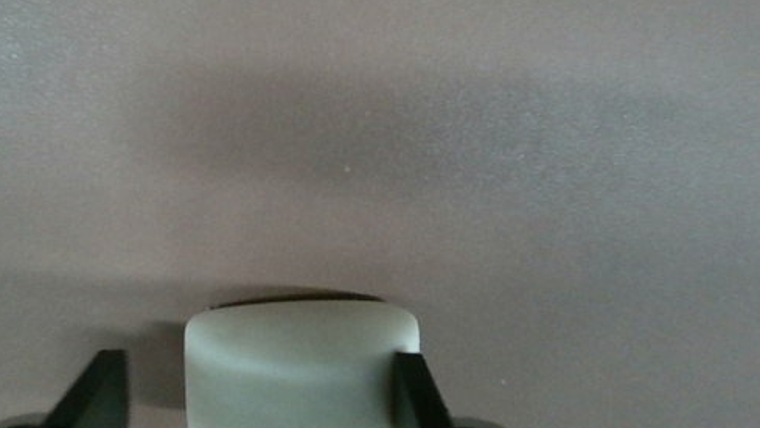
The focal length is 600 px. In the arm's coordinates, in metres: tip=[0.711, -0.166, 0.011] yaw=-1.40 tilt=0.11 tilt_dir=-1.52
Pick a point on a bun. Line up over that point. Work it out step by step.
Bun: pixel (294, 392)
Where the gripper would land: (257, 399)
Error right in the picture ~ 0.008 m
Error up in the picture ~ 0.012 m
Picture right, in the arm's axes = (cos(yaw), sin(yaw)) = (cos(-1.40), sin(-1.40)) = (0.170, -0.985)
Picture up, in the arm's axes = (-sin(yaw), cos(yaw)) = (0.985, 0.170)
Move = error right * picture right + error up * picture up = 0.008 * (0.170, -0.985) + 0.012 * (0.985, 0.170) = (0.013, -0.006) m
New position = tip + move = (0.711, -0.166) + (0.013, -0.006) = (0.724, -0.172) m
Length of the move = sqrt(0.013**2 + (-0.006)**2) = 0.014 m
Lined up already (within 0.02 m)? 0.014 < 0.02, so yes
